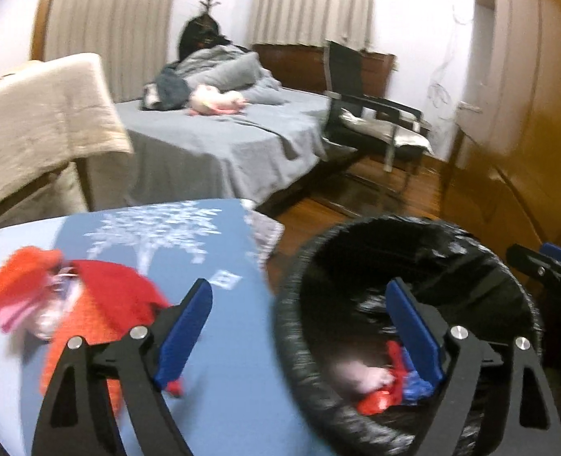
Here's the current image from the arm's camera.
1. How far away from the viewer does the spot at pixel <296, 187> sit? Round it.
The depth is 1.3 m.
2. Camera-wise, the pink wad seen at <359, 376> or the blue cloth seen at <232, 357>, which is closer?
The blue cloth is closer to the camera.
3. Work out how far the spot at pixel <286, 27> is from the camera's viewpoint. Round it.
That's 2.2 m.
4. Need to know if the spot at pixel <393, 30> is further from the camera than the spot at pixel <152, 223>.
Yes
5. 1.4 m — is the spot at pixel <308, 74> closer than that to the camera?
No
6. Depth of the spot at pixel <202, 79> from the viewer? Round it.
Approximately 1.4 m.
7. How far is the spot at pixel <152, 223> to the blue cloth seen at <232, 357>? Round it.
Somewhere around 0.2 m.
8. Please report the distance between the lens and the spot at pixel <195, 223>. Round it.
Close to 0.3 m.
